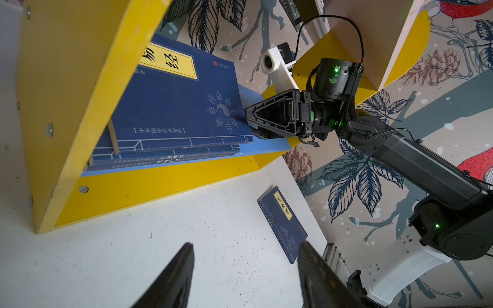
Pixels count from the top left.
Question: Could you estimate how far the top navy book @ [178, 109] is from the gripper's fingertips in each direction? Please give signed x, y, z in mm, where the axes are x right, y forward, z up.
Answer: (-74, 100, 93)

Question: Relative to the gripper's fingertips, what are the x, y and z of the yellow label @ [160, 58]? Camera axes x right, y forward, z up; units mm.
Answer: (-97, 105, 149)

